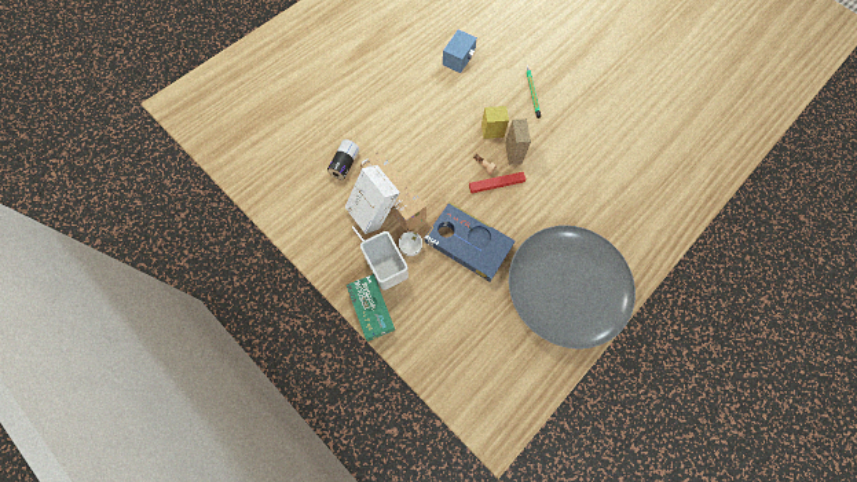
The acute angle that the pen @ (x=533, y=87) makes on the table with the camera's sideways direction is 84°.
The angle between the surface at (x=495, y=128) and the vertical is 1°.
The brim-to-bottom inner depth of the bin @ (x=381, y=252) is 0.04 meters.
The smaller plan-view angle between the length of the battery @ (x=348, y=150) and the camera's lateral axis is 69°.
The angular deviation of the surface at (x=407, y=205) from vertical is 89°.
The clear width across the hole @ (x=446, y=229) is 0.03 meters.
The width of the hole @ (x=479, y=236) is 0.04 meters.
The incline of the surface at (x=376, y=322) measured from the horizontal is 0°.
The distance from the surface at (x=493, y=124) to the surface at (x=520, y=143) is 0.07 meters.
